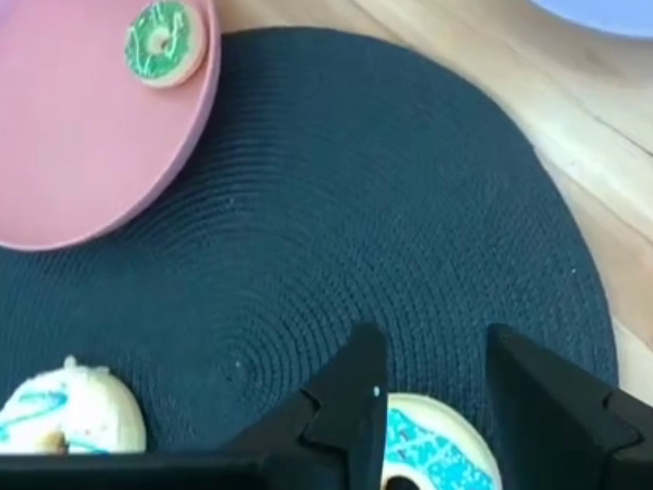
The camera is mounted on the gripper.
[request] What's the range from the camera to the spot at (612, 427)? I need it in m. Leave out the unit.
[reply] 0.059
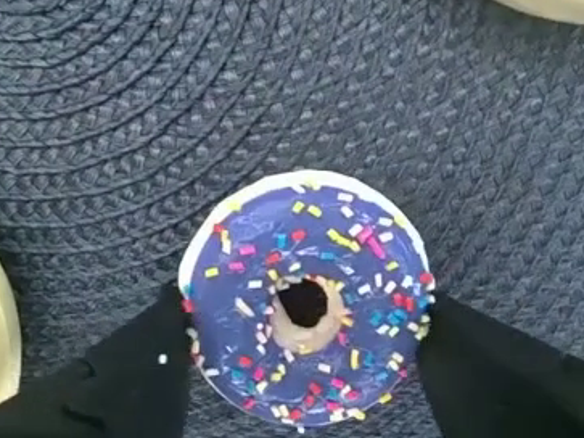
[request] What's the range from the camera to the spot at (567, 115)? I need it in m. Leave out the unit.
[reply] 0.110
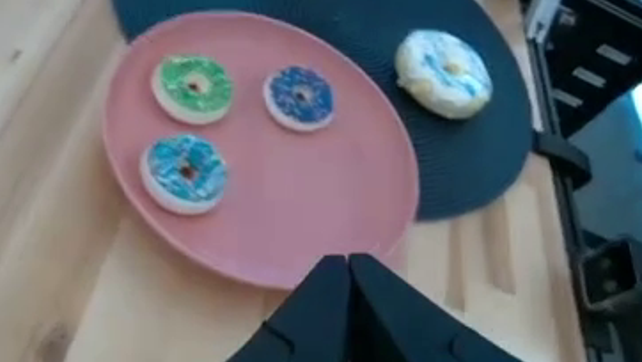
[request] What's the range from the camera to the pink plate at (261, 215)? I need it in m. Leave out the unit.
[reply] 0.337
